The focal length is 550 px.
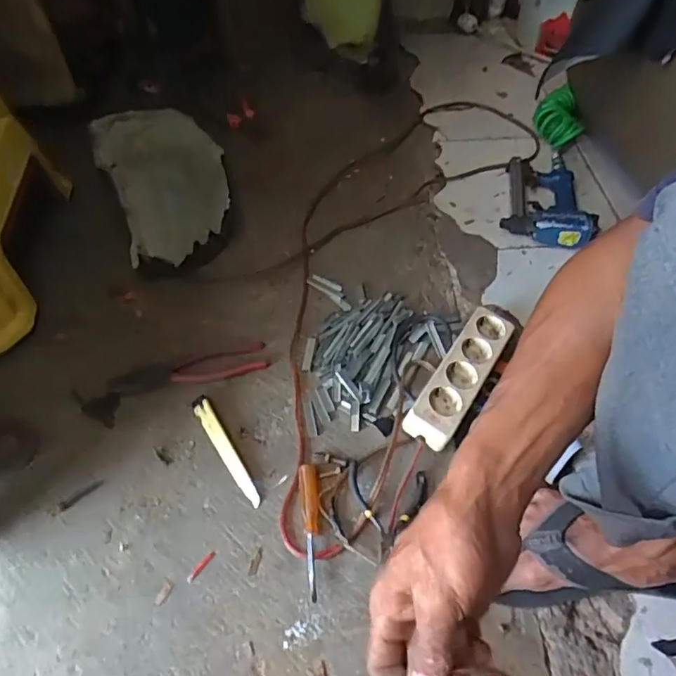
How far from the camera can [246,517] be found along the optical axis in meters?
0.604

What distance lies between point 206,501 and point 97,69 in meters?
1.132

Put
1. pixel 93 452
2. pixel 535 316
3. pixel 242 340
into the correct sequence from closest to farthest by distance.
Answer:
pixel 535 316 → pixel 93 452 → pixel 242 340

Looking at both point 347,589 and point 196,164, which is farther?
point 196,164

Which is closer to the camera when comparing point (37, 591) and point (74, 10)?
point (37, 591)

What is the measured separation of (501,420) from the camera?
35.5 centimetres

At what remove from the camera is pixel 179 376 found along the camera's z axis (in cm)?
70.0

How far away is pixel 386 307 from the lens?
2.536ft

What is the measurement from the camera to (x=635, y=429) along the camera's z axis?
36.2 centimetres

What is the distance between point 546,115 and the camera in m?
1.041

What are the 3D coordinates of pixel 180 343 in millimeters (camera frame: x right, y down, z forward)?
(-209, 7, 734)

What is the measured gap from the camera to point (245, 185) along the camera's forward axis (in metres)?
0.953

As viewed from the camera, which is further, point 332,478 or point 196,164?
point 196,164

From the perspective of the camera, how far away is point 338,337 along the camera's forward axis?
73.1cm

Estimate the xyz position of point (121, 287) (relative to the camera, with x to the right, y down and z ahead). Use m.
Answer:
(-0.311, -0.073, 0.795)

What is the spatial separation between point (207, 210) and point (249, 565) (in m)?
0.576

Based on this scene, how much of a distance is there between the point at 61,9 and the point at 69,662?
1.138 metres

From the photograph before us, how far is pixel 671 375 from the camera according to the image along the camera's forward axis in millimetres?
285

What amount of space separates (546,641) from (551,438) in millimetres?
301

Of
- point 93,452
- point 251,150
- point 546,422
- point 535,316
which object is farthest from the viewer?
point 251,150

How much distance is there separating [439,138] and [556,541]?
0.781 meters

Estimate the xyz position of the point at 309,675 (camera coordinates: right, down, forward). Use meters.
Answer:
(-0.026, 0.317, 0.515)

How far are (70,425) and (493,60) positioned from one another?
3.863 feet
